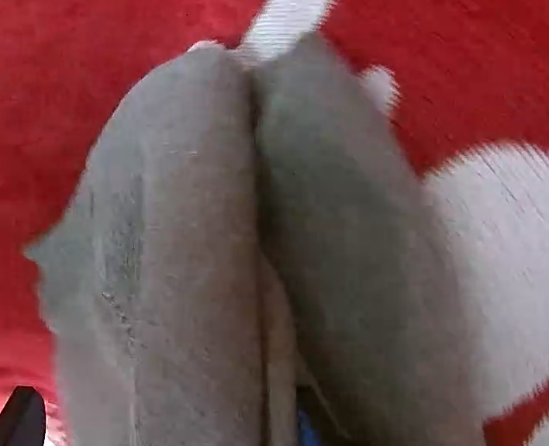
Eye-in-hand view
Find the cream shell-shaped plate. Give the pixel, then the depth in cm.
The camera can't see the cream shell-shaped plate from here.
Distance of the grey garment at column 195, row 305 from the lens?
9.9 cm
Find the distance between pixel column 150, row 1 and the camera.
15.2 cm
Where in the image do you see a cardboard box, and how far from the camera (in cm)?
No cardboard box in view, so I can't say.
